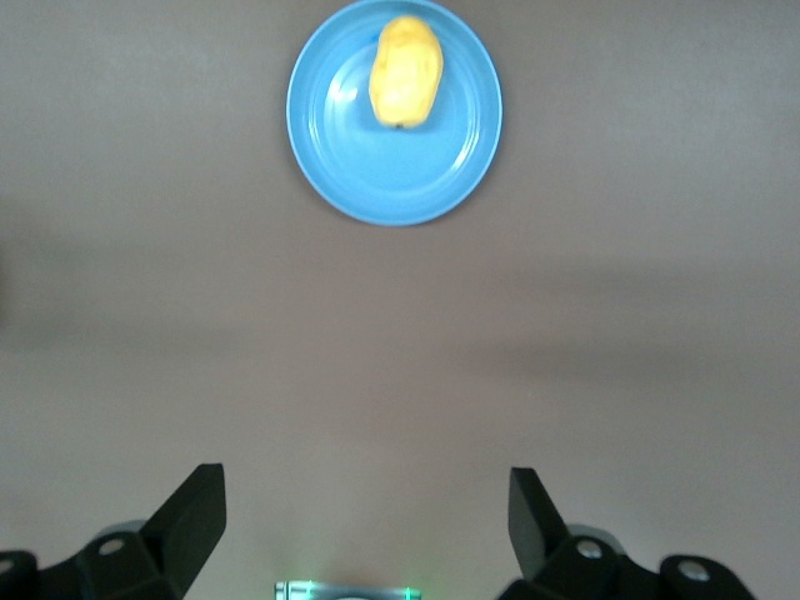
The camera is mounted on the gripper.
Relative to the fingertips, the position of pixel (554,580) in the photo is lower.
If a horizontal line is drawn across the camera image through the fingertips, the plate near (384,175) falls above it.
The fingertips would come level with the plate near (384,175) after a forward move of 332 millimetres.
